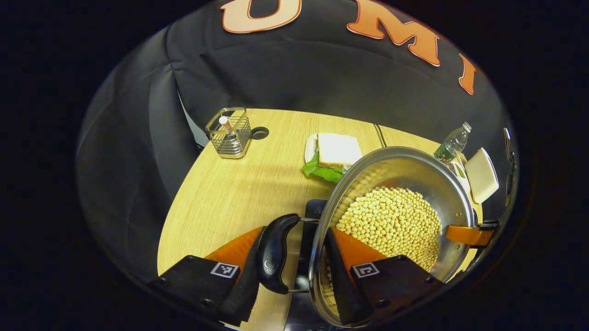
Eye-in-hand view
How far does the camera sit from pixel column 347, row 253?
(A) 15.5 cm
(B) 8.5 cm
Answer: B
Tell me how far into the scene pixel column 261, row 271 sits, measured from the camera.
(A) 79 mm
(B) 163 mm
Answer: A
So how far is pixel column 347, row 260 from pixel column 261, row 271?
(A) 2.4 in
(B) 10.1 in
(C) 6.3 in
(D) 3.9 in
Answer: A
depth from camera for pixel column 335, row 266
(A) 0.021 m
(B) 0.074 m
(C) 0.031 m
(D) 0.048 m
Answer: B
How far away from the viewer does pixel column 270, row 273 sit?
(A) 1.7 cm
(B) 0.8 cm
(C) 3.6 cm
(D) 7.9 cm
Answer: D
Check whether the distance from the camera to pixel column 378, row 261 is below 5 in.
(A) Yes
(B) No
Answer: A
